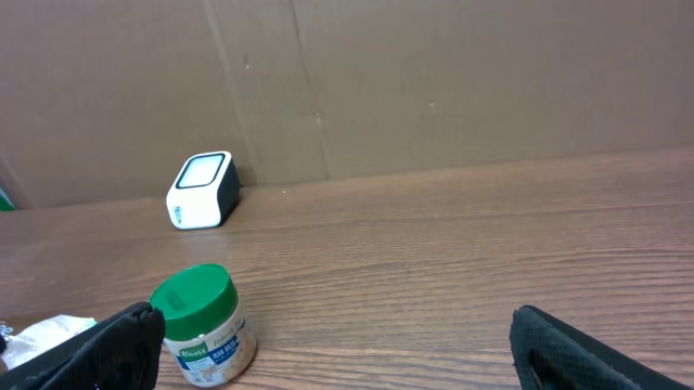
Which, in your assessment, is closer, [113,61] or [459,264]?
[459,264]

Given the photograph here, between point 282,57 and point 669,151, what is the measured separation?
2.030 ft

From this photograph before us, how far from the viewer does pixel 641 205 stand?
0.420 metres

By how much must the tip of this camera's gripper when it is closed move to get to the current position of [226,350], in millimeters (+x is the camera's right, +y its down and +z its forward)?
(-95, 93, 189)

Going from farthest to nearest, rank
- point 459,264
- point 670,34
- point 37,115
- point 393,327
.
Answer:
1. point 37,115
2. point 670,34
3. point 459,264
4. point 393,327

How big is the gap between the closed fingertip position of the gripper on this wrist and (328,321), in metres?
0.266

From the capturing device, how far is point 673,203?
413 mm

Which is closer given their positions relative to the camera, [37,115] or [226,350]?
[226,350]

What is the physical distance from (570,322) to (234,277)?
35.5cm

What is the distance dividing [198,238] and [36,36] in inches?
20.03

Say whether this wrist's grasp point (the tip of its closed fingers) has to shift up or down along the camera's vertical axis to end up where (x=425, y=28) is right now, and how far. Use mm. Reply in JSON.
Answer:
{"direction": "up", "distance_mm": 282}

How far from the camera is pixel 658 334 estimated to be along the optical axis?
27.0cm

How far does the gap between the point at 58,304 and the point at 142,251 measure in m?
0.120

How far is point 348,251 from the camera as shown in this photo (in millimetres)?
442

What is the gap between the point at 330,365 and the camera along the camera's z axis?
298mm

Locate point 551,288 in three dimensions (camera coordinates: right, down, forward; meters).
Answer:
(0.196, 0.090, 0.329)

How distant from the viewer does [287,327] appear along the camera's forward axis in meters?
0.346

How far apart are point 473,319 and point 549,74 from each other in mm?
408

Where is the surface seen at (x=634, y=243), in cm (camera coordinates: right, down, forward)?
(30.5, 5.2, 36.5)

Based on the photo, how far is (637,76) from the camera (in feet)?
1.661

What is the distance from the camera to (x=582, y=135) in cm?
55.6

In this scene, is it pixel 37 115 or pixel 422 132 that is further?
pixel 37 115

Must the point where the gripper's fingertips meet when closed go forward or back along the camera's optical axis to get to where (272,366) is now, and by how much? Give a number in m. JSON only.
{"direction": "forward", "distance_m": 0.213}

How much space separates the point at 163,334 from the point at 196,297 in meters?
0.203

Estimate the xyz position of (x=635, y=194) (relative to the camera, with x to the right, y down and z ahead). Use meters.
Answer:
(0.372, 0.001, 0.443)

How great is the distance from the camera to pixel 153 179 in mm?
745

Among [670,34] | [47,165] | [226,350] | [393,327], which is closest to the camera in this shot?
[226,350]
